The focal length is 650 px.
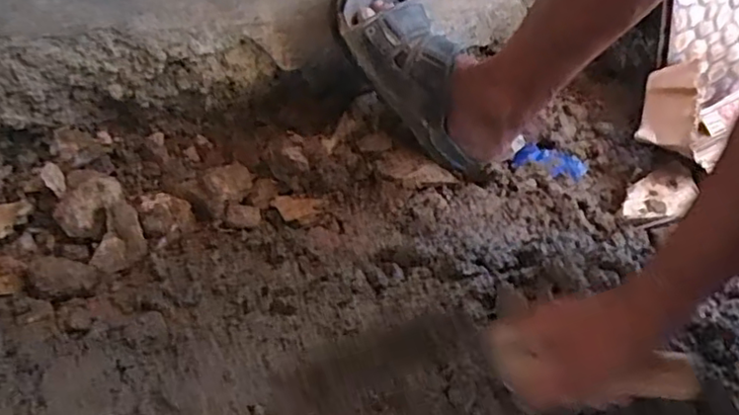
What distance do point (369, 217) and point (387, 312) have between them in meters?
0.141

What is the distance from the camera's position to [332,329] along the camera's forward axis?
55.6cm

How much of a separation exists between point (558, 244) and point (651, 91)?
0.271 m

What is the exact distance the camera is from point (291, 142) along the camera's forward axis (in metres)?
0.734

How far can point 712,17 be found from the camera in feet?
2.535

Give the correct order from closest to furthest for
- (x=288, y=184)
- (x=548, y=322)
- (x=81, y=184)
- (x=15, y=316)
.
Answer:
1. (x=548, y=322)
2. (x=15, y=316)
3. (x=81, y=184)
4. (x=288, y=184)

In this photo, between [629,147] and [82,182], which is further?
[629,147]

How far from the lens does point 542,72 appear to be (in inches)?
24.33

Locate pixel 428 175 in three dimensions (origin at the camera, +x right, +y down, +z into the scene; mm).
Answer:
(66, -36, 734)

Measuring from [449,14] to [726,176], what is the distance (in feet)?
1.534

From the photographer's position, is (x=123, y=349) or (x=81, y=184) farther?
(x=81, y=184)

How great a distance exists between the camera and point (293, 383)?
20.51 inches

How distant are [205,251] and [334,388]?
8.76 inches

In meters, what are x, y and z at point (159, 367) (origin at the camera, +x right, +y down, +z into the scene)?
(-0.170, 0.129, 0.526)

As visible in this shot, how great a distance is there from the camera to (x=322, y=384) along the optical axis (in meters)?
0.523

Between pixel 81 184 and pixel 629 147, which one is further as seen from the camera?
pixel 629 147

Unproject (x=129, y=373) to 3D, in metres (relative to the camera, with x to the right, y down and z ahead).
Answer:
(-0.192, 0.132, 0.521)

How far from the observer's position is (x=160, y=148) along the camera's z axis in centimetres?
75.1

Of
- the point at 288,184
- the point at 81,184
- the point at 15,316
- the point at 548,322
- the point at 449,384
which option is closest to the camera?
the point at 548,322

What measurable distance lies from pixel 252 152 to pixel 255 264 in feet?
0.538

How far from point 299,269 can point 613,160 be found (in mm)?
409

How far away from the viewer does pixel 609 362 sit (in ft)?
1.401

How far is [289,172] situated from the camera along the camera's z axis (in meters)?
0.742
